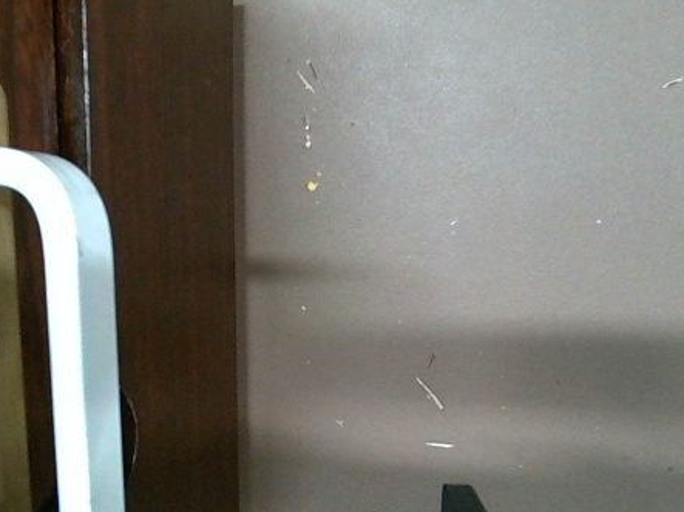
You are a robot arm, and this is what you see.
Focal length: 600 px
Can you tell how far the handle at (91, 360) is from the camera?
11.5 cm

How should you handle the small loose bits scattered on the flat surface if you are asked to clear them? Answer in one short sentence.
Sweep or wipe them gently together rather than trying to grip each tiny piece.

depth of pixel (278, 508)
27.4 cm

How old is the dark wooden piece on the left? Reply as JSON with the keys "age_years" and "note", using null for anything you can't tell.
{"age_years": null, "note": "The age of the wooden piece can't be told from the photo."}

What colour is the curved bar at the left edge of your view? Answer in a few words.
It is white.

